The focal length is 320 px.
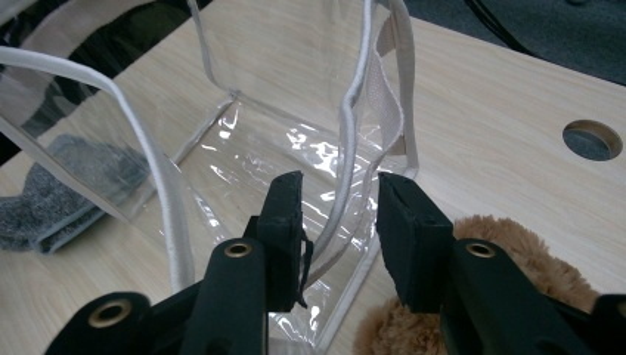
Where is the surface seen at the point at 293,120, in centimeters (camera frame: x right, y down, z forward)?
(-2.2, -6.6, 37.8)

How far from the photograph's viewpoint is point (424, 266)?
7.3 cm

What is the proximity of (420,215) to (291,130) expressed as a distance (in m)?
0.31

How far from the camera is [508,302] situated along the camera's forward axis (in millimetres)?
53

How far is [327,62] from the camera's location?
41.5 centimetres

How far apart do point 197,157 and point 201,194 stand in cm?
5.0

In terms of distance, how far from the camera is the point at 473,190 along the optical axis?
1.003 ft

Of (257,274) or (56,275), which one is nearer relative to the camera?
(257,274)

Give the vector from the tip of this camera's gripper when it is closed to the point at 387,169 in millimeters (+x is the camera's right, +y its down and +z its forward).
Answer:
(68, -14, 216)

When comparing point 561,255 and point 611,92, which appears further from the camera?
point 611,92

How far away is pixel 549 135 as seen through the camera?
32.3 cm

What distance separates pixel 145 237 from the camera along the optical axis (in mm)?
330

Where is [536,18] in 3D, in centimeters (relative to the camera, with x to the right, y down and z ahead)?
(89.7, -63.3, 127.2)

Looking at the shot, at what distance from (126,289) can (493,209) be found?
1.164 feet

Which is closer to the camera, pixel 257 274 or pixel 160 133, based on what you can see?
pixel 257 274

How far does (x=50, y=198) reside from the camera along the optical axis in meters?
0.29

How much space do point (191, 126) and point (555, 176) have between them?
0.40m

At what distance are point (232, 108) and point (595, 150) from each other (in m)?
0.39

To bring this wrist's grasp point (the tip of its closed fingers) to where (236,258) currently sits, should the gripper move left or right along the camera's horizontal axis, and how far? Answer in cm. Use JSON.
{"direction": "left", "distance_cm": 2.4}

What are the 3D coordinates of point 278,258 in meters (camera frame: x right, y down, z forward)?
(-0.008, 0.018, 0.073)

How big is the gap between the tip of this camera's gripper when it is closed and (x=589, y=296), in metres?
0.15

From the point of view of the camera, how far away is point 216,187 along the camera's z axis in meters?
0.35

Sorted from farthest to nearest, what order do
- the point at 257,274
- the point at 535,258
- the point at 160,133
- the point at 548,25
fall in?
1. the point at 548,25
2. the point at 160,133
3. the point at 535,258
4. the point at 257,274

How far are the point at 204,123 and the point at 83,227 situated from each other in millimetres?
168

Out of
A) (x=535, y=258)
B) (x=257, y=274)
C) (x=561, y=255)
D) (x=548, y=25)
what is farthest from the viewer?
(x=548, y=25)

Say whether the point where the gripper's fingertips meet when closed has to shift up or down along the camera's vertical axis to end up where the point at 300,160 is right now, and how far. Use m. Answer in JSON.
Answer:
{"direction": "up", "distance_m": 0.024}

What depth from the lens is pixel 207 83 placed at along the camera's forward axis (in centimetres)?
42.8
